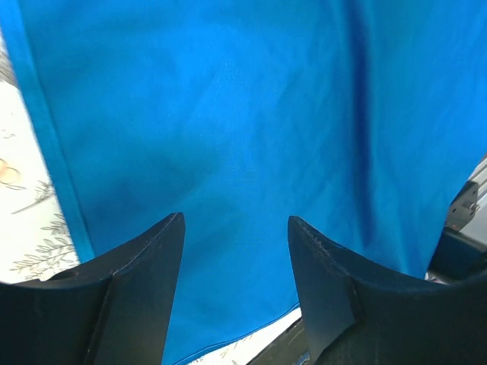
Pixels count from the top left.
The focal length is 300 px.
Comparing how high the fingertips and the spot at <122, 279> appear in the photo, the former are higher.
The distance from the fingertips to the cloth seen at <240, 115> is 7.2 cm.
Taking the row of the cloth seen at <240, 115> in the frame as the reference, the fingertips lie below it.
